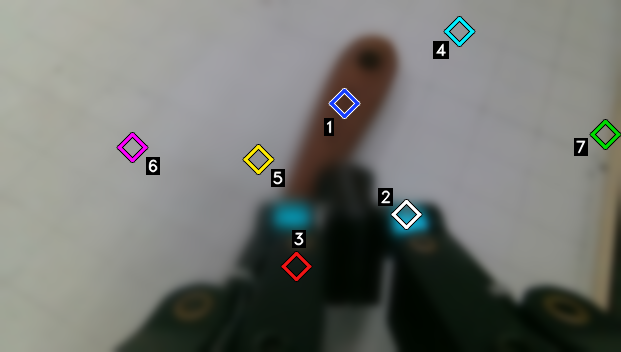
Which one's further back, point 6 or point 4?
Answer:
point 4
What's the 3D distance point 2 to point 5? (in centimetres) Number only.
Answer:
6.1
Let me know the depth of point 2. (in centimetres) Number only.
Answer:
7.9
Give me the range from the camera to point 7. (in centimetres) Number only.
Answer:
13.0
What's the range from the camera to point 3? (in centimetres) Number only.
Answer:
6.3
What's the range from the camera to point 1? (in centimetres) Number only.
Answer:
10.2
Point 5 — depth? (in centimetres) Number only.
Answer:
11.9
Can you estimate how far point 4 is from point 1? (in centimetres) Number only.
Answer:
8.9
